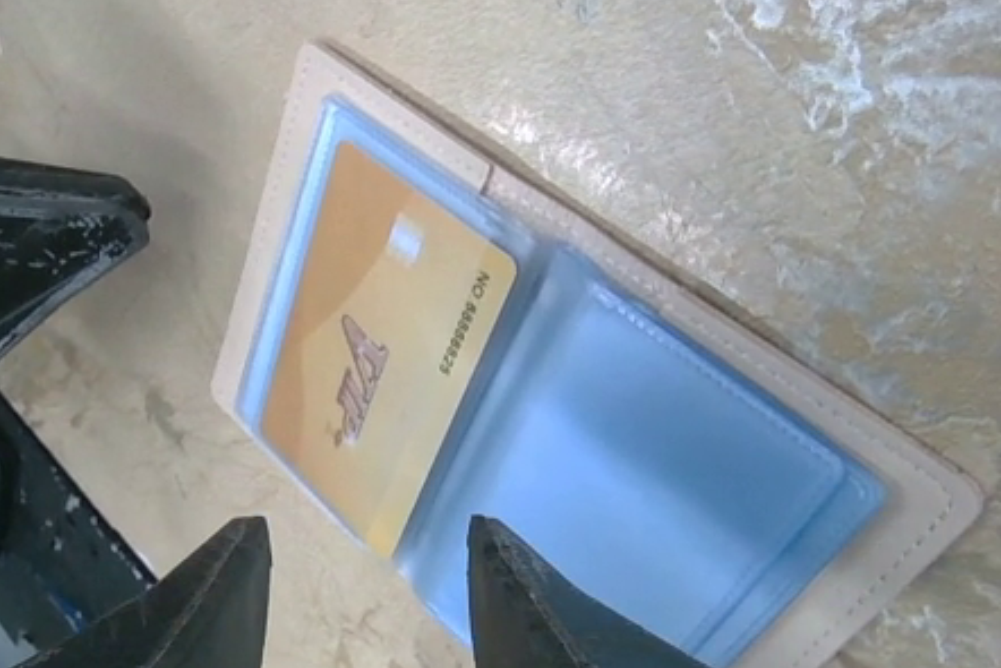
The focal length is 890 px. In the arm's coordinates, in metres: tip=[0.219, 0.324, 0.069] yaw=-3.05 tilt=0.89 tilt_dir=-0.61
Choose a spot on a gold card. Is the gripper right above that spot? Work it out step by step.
Gold card: at (401, 297)
Going straight down, the gripper lands at: (524, 460)
Error right in the image ≈ -0.032 m
Error up in the image ≈ 0.029 m
Image right, in the arm's axes = (cos(yaw), sin(yaw)) = (cos(-3.05), sin(-3.05)) = (-0.996, -0.091)
Image up, in the arm's axes = (-sin(yaw), cos(yaw)) = (0.091, -0.996)
Move = error right * image right + error up * image up = -0.032 * (-0.996, -0.091) + 0.029 * (0.091, -0.996) = (0.035, -0.026) m
New position = tip + move = (0.219, 0.324) + (0.035, -0.026) = (0.254, 0.298) m
Distance to move = sqrt(0.035^2 + (-0.026)^2) = 0.044 m
Lined up (within 0.02 m)? 0.044 >= 0.02, so no
